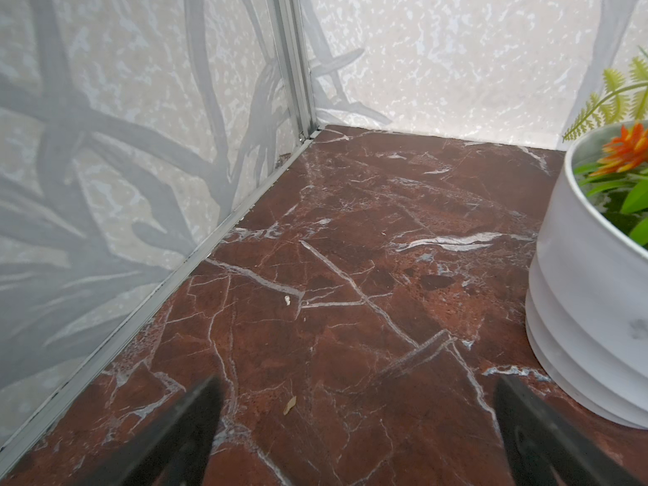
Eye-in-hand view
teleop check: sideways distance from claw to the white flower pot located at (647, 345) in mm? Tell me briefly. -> Around 106 mm right.
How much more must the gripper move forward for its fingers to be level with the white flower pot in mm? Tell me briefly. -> Roughly 11 mm ahead of the tips.
